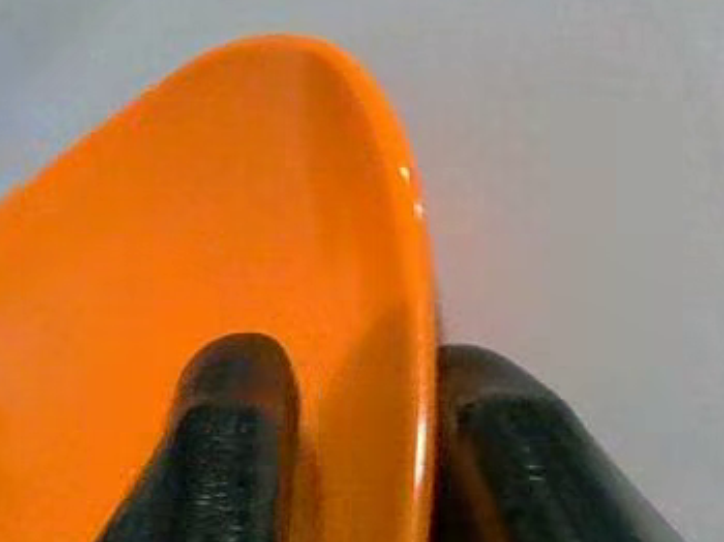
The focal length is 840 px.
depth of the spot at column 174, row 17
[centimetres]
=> roughly 24.7 centimetres
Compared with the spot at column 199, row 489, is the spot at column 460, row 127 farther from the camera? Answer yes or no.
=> yes
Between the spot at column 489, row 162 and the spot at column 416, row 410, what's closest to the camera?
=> the spot at column 416, row 410
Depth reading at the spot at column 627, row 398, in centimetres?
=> roughly 9.2 centimetres
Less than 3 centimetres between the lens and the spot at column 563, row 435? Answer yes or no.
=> no
